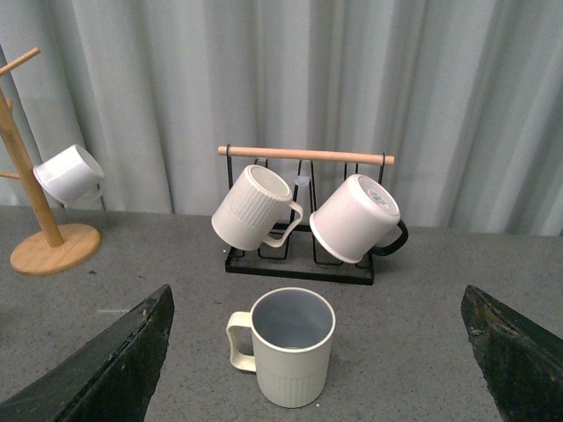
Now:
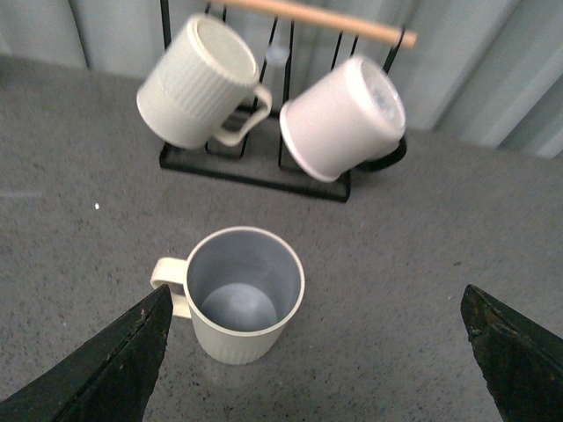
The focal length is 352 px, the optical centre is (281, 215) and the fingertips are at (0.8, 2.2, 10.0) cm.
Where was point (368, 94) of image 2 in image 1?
[366, 194]
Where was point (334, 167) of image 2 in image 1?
[354, 251]
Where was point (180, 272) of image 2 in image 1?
[247, 319]
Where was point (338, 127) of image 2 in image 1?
[350, 219]
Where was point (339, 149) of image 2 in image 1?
[354, 235]
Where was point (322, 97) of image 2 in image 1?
[335, 201]
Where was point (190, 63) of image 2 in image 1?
[247, 191]
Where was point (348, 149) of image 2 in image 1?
[361, 235]
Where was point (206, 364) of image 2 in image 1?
[268, 408]
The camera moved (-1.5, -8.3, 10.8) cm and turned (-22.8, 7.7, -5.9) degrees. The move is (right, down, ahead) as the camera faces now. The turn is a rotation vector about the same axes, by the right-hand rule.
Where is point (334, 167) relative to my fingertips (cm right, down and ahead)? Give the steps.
Same point in image 1: (354, 251)
Lens distortion: small
Without the rotation = (354, 251) rotated by (22.8, -7.7, 5.9) degrees = (310, 114)
Parallax in y = 114 − 167 = -53 px
Pixels from centre = 114 − 215 = -101 px
Depth = (focal length × move down − pixels from centre × move ahead) ÷ parallax = (352 × (-8.3) − (-101) × 10.8) ÷ (-53) = (-2921.6 − (-1090.8)) ÷ (-53) = -1830.8 ÷ (-53) = 34.5 cm
Right of the camera = (x − centre x) × depth ÷ focal length = (334 − 281) × 34.5 ÷ 352 = 5.2 cm
Down from the camera = (y − centre y) × depth ÷ focal length = (167 − 215) × 34.5 ÷ 352 = -4.7 cm
From the fingertips = (right, down, depth) − fingertips = (5.2, -4.7, 34.5) − (0.8, 2.2, 10.0) = (4.4, -6.9, 24.5) cm
Between the fingers? no
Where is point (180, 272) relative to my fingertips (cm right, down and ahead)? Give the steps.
Same point in image 1: (247, 319)
Lens distortion: small
Without the rotation = (247, 319) rotated by (22.8, -7.7, 5.9) degrees = (197, 170)
Parallax in y = 170 − 272 = -102 px
Pixels from centre = 170 − 215 = -45 px
Depth = (focal length × move down − pixels from centre × move ahead) ÷ parallax = (352 × (-8.3) − (-45) × 10.8) ÷ (-102) = (-2921.6 − (-486)) ÷ (-102) = -2435.6 ÷ (-102) = 23.9 cm
Right of the camera = (x − centre x) × depth ÷ focal length = (180 − 281) × 23.9 ÷ 352 = -6.9 cm
Down from the camera = (y − centre y) × depth ÷ focal length = (272 − 215) × 23.9 ÷ 352 = 3.9 cm
From the fingertips = (right, down, depth) − fingertips = (-6.9, 3.9, 23.9) − (0.8, 2.2, 10.0) = (-7.7, 1.7, 13.9) cm
Between the fingers? no
